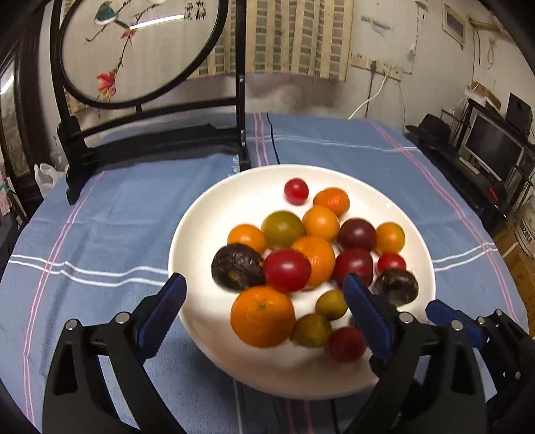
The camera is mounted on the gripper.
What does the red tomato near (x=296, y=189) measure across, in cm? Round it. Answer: About 3 cm
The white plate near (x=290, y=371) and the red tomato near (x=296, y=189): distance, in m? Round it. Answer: About 0.19 m
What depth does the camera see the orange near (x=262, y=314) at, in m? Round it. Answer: About 0.12 m
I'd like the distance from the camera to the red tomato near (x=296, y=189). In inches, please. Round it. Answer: About 9 in
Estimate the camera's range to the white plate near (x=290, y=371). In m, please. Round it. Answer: About 0.11 m
